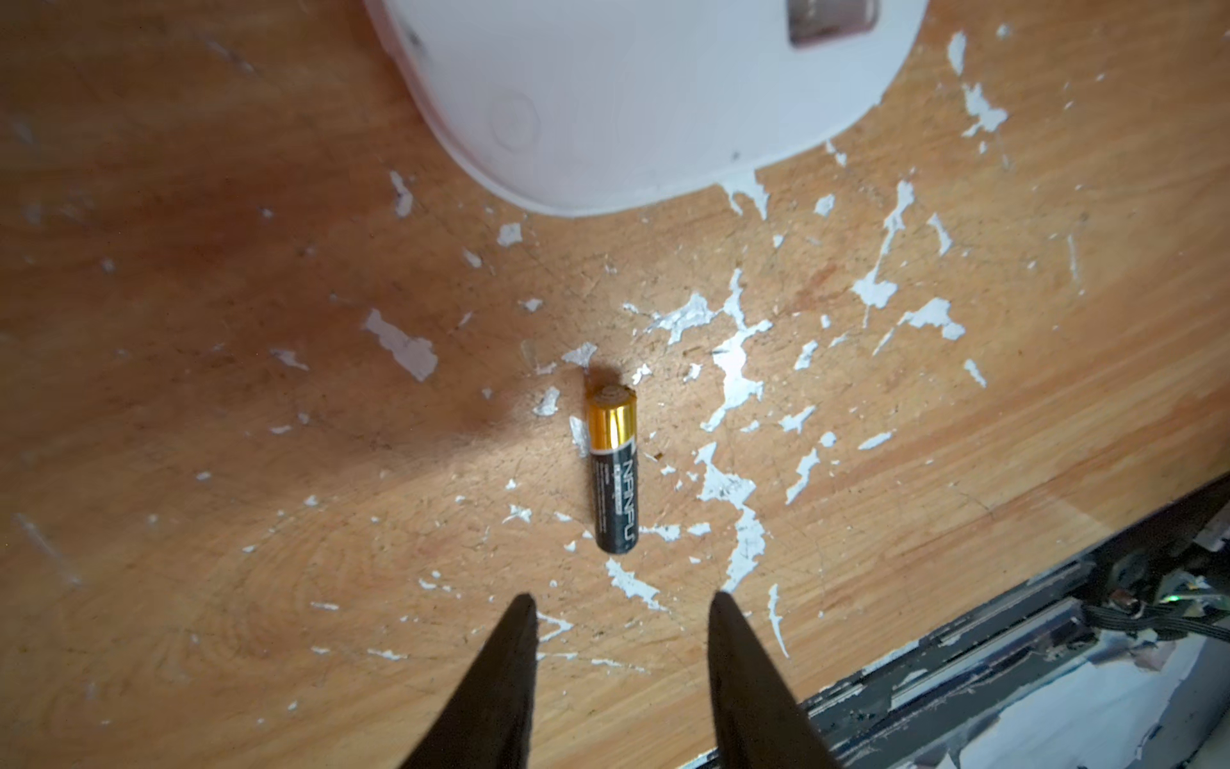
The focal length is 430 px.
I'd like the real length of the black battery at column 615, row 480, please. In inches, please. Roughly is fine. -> That's around 2 inches.
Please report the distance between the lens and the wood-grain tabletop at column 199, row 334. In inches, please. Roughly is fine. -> 4 inches or so.
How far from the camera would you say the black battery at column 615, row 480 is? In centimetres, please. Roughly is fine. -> It's roughly 12 centimetres from the lens.
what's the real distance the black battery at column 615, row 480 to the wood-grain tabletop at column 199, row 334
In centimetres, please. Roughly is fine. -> The distance is about 10 centimetres.
